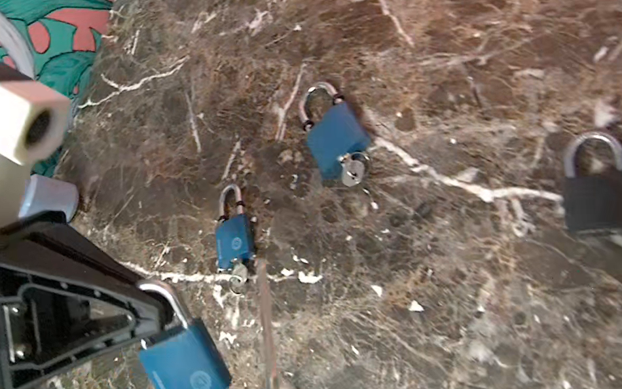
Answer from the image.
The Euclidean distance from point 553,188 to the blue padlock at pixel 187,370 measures 21.4 cm.
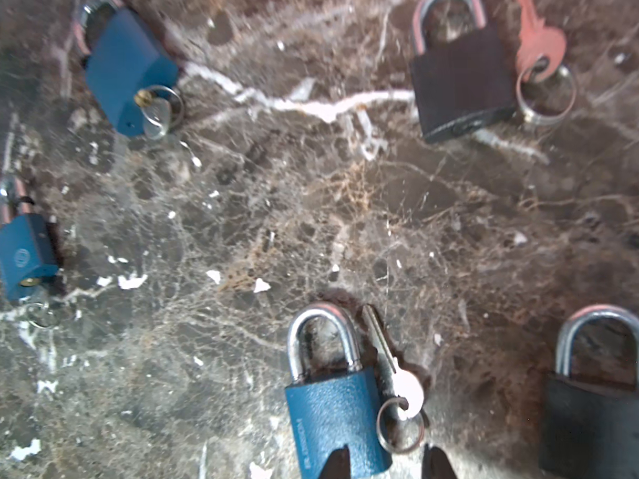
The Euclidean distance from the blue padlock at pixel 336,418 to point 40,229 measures 21.6 cm.
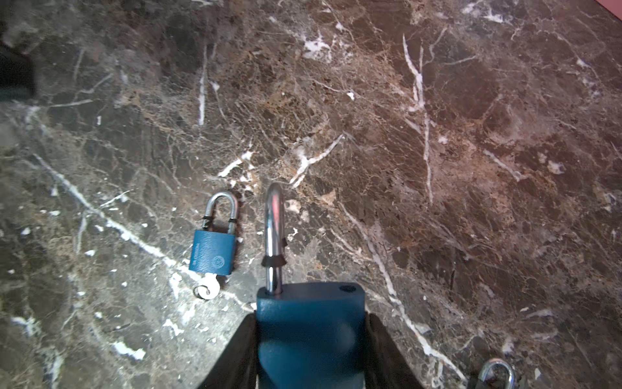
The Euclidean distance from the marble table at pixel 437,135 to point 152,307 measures 31.6 cm.
